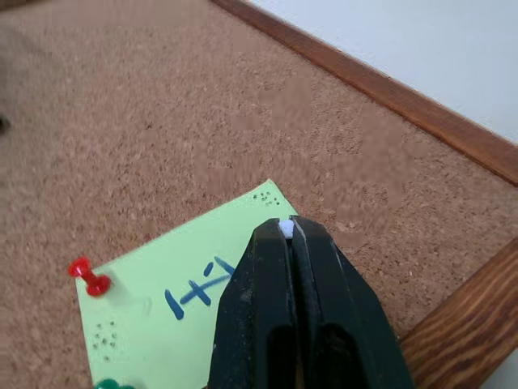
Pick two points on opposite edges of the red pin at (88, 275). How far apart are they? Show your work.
Physical size ~ 1.5 cm
Edge pixels: (73, 260), (105, 292)
Apparent size = sqrt((105 - 73)**2 + (292 - 260)**2) = 45 px
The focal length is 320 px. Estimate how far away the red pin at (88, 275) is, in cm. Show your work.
Distance from the camera = focal length * physical size / apparent size = 320 * 1.5 / 45 = 10.7 cm
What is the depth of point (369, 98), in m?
0.153
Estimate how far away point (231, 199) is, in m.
0.122
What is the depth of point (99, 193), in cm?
12.9
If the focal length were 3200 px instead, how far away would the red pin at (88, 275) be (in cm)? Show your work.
Distance from the camera = focal length * physical size / apparent size = 3200 * 1.5 / 45 = 106.7 cm
